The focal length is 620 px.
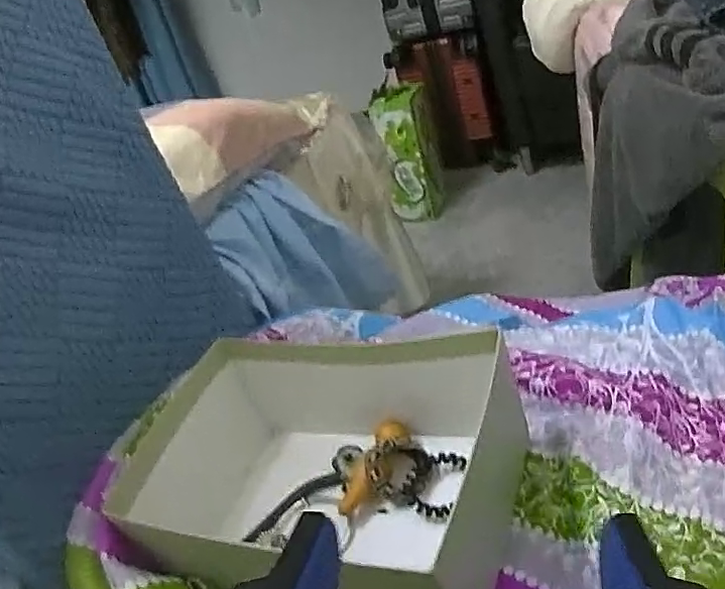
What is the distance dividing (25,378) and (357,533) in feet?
0.892

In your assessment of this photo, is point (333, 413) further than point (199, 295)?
No

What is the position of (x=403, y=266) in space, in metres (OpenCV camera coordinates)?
(0.073, -0.050, 1.108)

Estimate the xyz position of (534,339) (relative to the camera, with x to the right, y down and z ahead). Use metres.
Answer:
(0.151, 0.039, 0.530)

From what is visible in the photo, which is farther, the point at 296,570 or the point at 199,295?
the point at 199,295

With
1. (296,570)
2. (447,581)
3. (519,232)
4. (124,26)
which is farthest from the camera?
(124,26)

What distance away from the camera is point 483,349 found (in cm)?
40.2

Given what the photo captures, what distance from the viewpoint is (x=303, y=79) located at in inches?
97.15

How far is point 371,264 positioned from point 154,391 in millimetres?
404

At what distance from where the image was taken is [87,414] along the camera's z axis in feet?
1.480

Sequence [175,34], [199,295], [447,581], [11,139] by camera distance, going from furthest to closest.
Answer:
[175,34] → [199,295] → [11,139] → [447,581]

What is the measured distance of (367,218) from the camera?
3.367 ft

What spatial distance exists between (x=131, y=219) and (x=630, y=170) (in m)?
0.698

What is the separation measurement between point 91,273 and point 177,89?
2221 millimetres

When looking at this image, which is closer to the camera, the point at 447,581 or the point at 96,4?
the point at 447,581

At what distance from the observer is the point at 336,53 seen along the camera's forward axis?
2363 millimetres

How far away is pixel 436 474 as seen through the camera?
0.449 metres

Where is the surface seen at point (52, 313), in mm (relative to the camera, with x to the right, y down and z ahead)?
(-240, 8, 436)

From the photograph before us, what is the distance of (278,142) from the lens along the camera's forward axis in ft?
2.443

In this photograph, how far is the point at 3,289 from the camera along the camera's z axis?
15.66 inches

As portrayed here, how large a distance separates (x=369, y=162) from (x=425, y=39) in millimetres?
842

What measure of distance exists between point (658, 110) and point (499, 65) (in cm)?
89.3

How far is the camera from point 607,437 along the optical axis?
16.21 inches
